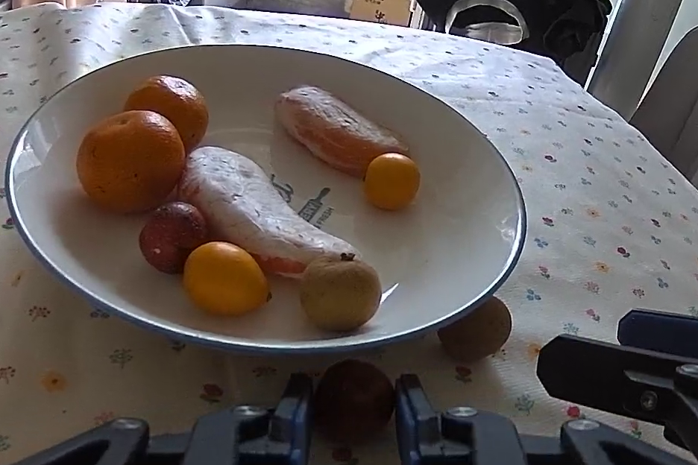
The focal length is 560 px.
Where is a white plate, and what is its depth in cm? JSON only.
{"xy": [438, 254], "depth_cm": 22.5}
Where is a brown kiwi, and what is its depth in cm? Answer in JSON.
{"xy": [472, 338], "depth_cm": 19.6}
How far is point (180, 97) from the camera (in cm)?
23.1
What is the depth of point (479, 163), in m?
0.25
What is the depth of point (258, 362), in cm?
18.3
